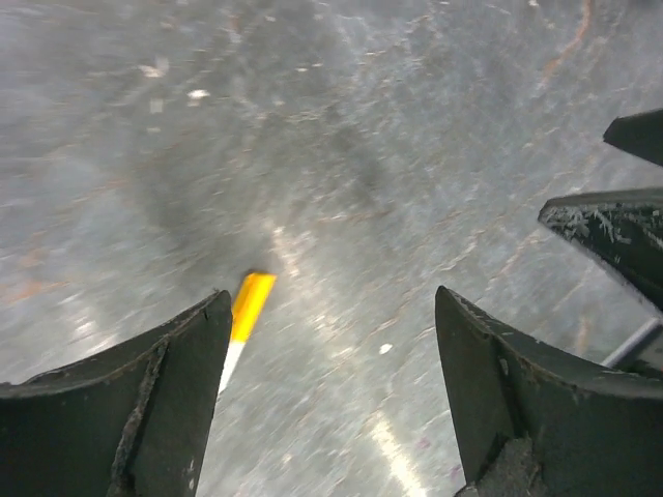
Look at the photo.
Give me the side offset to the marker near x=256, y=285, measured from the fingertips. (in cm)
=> 4.6 cm to the left
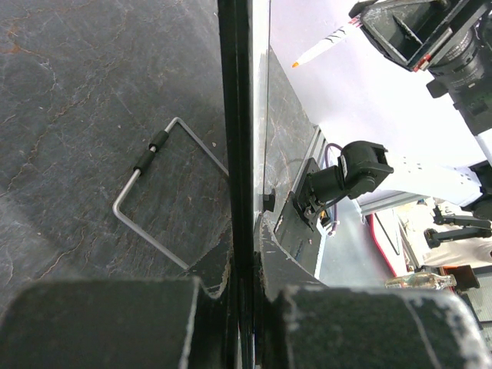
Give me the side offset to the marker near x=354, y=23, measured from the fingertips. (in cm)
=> 10.5 cm to the right
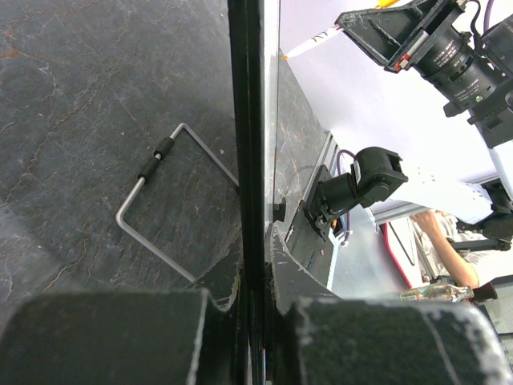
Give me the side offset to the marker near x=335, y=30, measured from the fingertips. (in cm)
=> 9.3 cm to the right
